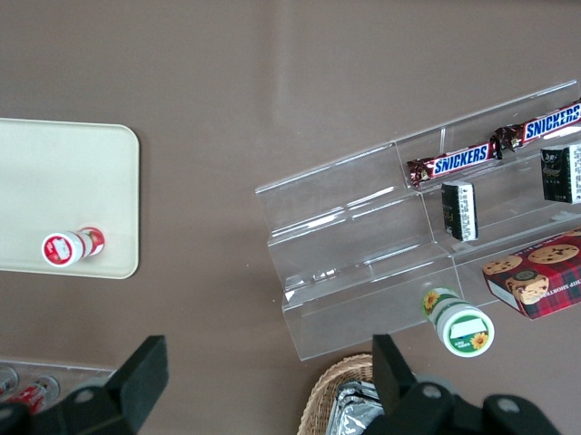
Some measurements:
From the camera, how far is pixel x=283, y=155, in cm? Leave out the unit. 57.8
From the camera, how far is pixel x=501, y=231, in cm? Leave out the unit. 56.2
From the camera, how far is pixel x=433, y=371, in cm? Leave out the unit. 62.3
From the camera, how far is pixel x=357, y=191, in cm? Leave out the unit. 57.9
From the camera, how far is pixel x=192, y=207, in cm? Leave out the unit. 59.8
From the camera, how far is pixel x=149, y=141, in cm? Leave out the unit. 58.7
